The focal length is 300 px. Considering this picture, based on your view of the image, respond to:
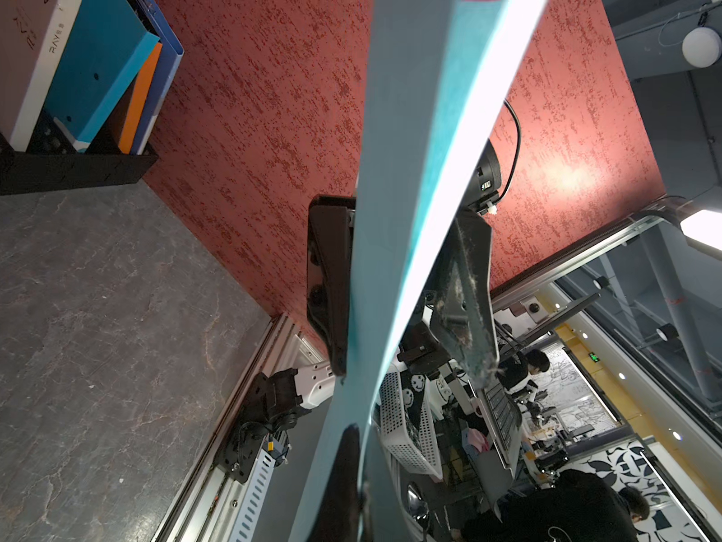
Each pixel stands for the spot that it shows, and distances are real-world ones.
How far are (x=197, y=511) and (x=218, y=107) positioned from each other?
0.712 meters

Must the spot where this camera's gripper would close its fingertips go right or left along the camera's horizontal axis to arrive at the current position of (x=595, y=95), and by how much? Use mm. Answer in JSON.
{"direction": "right", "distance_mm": 472}

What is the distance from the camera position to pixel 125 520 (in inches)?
15.27

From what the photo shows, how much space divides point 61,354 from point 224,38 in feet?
1.976

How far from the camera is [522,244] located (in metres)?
0.748

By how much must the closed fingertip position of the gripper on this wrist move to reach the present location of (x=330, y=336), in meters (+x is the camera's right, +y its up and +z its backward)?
(-0.013, 0.023, -0.037)

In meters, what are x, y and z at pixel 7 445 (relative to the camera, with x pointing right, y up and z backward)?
(-0.393, -0.181, -0.338)

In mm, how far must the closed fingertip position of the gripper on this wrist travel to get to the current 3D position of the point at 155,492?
500

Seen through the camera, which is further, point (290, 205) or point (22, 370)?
point (290, 205)

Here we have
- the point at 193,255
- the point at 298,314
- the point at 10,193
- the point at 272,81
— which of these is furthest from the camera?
the point at 298,314

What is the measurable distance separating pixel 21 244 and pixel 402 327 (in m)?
0.622

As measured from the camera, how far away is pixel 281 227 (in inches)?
30.53

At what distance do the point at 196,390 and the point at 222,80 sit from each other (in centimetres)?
59.3

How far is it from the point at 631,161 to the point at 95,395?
3.460ft

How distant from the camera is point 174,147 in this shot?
0.712 meters

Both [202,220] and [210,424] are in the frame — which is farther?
[202,220]

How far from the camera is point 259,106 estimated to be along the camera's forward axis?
2.183 feet

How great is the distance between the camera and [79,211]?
53.4 centimetres

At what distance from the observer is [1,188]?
1.437ft

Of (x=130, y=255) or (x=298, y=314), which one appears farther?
(x=298, y=314)

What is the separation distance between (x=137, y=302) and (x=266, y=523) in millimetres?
428

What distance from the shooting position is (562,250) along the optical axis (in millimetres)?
748

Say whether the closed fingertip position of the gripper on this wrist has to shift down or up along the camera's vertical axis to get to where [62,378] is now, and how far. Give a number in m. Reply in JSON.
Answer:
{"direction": "down", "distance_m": 0.084}

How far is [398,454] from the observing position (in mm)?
948

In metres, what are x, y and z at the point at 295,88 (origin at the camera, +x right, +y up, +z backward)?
(-0.139, 0.363, -0.646)

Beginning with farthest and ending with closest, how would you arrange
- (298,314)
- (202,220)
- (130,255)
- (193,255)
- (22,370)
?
(298,314) > (202,220) > (193,255) > (130,255) > (22,370)

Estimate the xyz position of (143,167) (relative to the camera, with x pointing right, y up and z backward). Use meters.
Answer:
(-0.454, 0.203, -0.634)
